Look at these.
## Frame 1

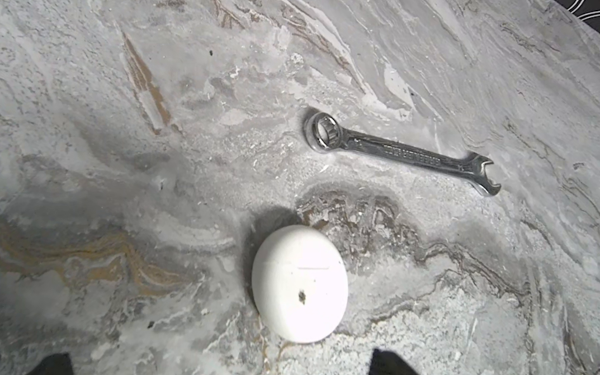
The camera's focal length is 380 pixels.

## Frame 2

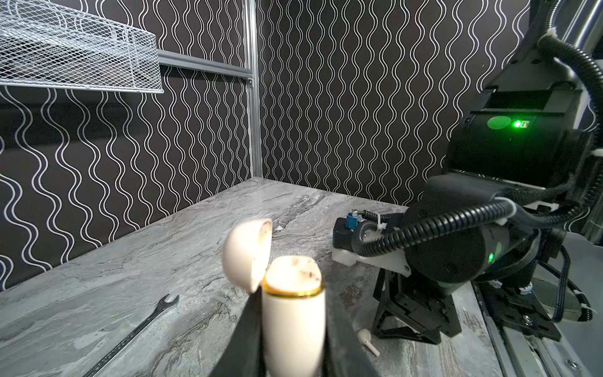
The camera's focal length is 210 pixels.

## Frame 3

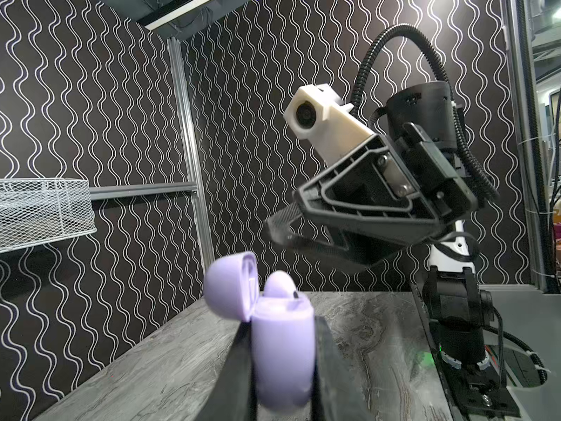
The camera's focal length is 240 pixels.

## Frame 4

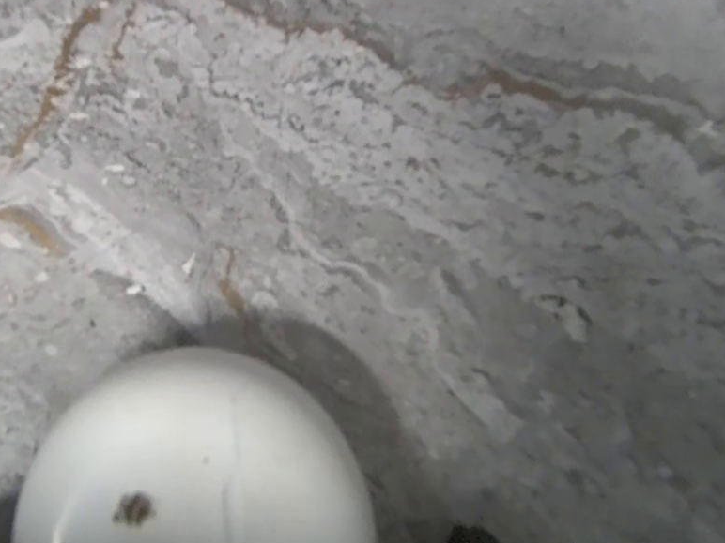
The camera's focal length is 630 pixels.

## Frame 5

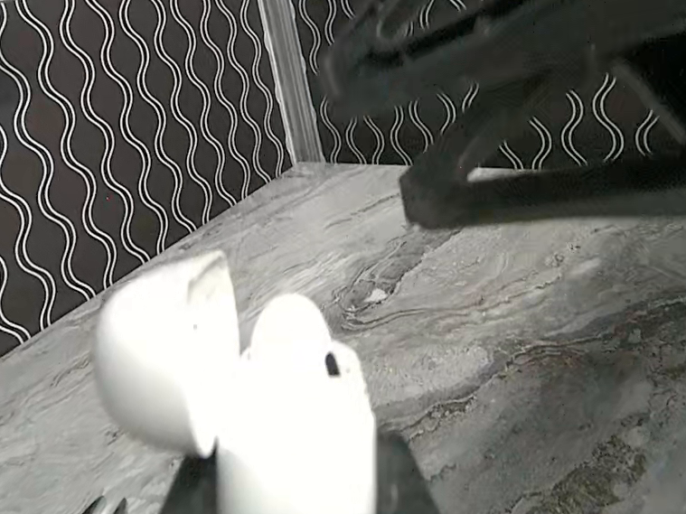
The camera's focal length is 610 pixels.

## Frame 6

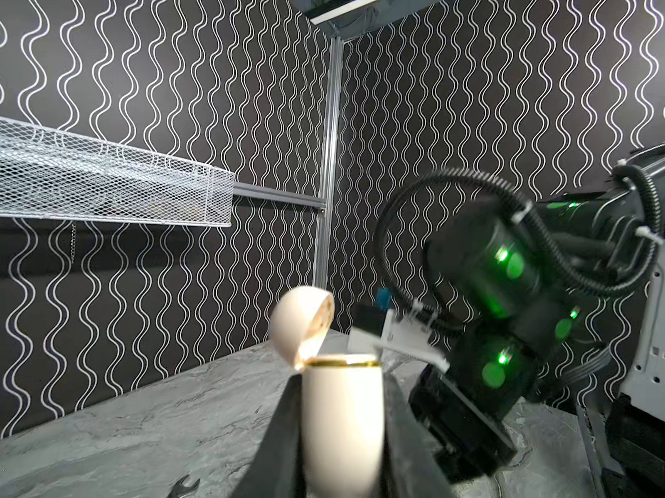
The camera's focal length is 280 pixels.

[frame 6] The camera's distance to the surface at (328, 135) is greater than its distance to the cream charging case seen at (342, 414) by 91.1 centimetres.
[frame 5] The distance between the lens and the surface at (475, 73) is 9.8 centimetres.
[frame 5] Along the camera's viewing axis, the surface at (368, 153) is 93.8 centimetres out.
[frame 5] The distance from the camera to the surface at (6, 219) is 62.1 centimetres.
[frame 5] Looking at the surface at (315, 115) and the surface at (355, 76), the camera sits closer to the surface at (355, 76).
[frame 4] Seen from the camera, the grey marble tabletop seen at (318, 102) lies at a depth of 10.8 centimetres.
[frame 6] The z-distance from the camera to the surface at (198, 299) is 68.9 centimetres.
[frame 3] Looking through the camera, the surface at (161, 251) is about 80.9 centimetres away.
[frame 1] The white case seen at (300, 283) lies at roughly 17.5 centimetres from the camera.
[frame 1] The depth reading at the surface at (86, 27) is 15.9 centimetres.
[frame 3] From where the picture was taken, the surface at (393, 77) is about 63.1 centimetres away.
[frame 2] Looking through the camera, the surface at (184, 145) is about 65.9 centimetres away.
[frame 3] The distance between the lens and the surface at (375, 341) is 50.1 centimetres.
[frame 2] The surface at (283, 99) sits 83.6 centimetres from the camera.
